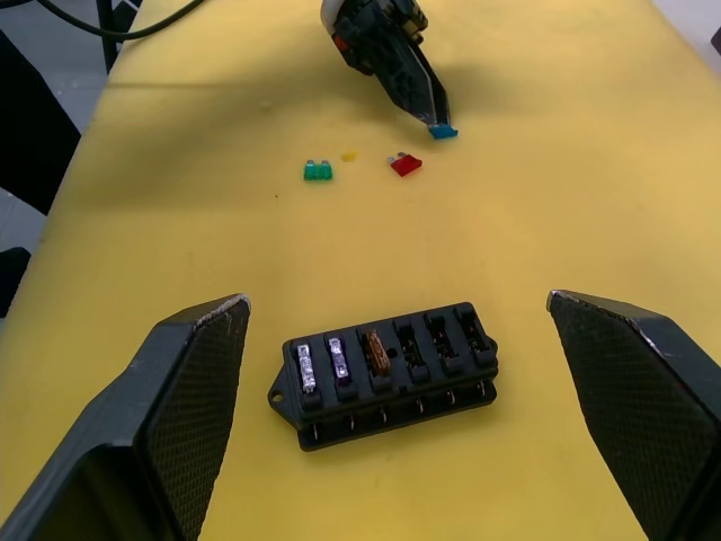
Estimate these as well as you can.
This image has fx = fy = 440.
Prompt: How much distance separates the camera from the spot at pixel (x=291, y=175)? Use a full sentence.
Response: In this image, the depth of the spot at pixel (x=291, y=175) is roughly 11.3 in.

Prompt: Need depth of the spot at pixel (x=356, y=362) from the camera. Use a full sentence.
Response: The spot at pixel (x=356, y=362) appears at a camera distance of 7.4 in.

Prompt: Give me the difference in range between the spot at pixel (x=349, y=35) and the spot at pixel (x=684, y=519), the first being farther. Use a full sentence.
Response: The spot at pixel (x=349, y=35) is farther from the camera than the spot at pixel (x=684, y=519) by 9.8 in.

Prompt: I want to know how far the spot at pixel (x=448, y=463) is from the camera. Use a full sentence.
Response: The image puts the spot at pixel (x=448, y=463) at a depth of 7.7 in.

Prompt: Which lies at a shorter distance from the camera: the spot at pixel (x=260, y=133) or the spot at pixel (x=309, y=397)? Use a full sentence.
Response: When the spot at pixel (x=260, y=133) and the spot at pixel (x=309, y=397) are compared by distance to the camera, the closer is the spot at pixel (x=309, y=397).

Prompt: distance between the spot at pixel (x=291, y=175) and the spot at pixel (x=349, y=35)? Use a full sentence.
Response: Between the spot at pixel (x=291, y=175) and the spot at pixel (x=349, y=35), the distance is 4.5 in.

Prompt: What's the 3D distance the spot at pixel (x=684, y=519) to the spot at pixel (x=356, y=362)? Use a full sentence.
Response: Between the spot at pixel (x=684, y=519) and the spot at pixel (x=356, y=362), the distance is 5.3 in.

